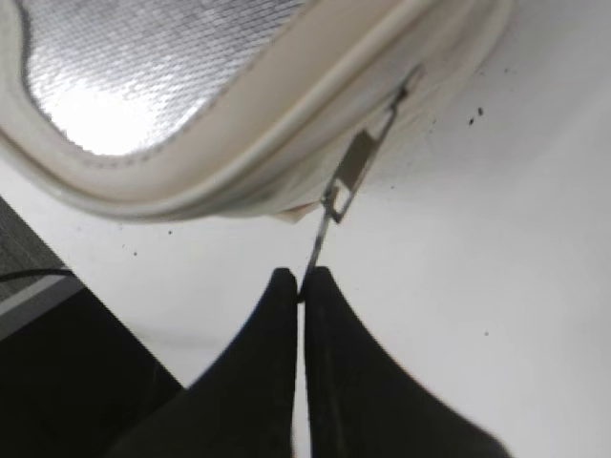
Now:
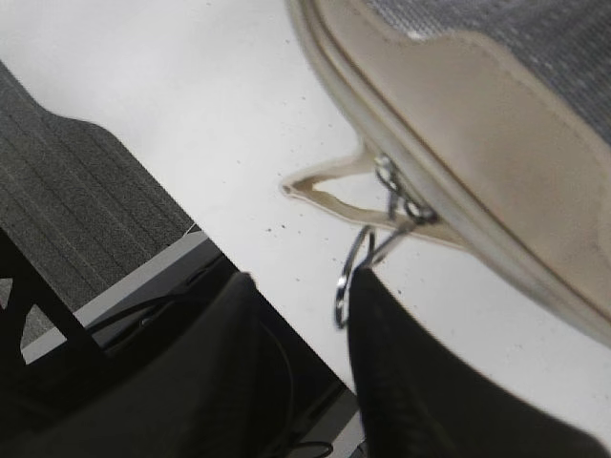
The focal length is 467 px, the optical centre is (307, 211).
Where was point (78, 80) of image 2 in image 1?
out of view
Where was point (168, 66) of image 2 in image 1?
out of view
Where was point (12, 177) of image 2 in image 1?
out of view
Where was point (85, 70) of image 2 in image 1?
out of view
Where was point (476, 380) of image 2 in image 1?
on the gripper
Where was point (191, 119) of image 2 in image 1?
out of view
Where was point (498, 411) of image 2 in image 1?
on the gripper
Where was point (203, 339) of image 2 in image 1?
on the gripper
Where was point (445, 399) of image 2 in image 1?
on the gripper
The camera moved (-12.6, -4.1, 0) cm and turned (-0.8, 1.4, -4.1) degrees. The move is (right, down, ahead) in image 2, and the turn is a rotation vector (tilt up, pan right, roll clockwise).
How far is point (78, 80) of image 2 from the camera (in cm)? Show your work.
Same point in image 1: out of view, so can't triangulate
Estimated depth ≈ 28.7 cm
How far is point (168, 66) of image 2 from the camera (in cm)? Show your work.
Same point in image 1: out of view, so can't triangulate
Estimated depth ≈ 26.8 cm
